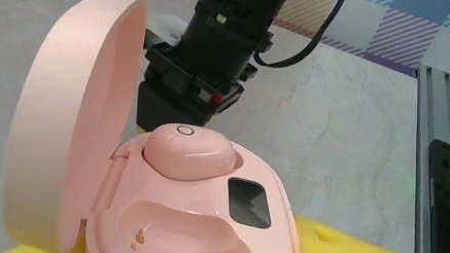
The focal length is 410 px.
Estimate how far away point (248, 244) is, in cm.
6.9
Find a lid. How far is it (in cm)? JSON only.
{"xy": [78, 89], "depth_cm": 6.1}
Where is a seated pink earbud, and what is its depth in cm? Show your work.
Location: (186, 152)
Endpoints: (143, 152), (235, 152)
Span in the image = 235 - 143 = 92 px
Physical span ~ 2.0 cm
Depth = focal length * physical span / span in the image = 410 * 2.0 / 92 = 8.9 cm
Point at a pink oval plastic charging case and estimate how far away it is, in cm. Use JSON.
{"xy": [191, 233], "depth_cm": 7.2}
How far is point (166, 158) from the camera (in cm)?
8.6
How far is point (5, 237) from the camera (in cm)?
33.7
